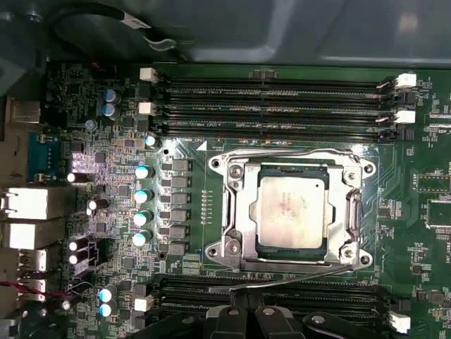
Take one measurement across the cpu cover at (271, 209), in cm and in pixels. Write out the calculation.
Real size ≈ 8.2 cm
Edges: (223, 208), (359, 211)
Size in the image = √((359 − 223)² + (211 − 208)²) = 136 px
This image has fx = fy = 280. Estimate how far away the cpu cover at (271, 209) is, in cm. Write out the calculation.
Distance = focal length × real size / size in the image = 280 × 8.2 / 136 = 16.9 cm
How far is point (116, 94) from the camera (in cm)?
17.3
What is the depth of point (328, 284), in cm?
17.1
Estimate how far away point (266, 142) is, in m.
0.174
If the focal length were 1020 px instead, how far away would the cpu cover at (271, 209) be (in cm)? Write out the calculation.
Distance = focal length × real size / size in the image = 1020 × 8.2 / 136 = 61.5 cm
